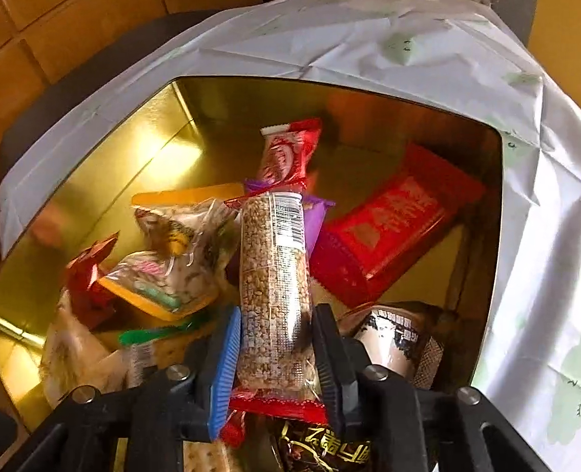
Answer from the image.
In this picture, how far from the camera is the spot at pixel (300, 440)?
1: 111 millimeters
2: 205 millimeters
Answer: 1
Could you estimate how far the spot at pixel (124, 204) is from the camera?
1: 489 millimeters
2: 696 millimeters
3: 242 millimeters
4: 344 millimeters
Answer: 3
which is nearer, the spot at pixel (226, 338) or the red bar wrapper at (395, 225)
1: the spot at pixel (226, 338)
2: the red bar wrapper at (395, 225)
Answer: 1
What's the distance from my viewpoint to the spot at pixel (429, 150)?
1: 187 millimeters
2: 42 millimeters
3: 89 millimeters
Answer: 1
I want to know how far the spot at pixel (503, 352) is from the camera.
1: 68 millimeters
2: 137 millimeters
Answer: 2
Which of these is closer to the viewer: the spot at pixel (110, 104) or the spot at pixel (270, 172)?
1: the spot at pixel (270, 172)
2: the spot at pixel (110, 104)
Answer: 1
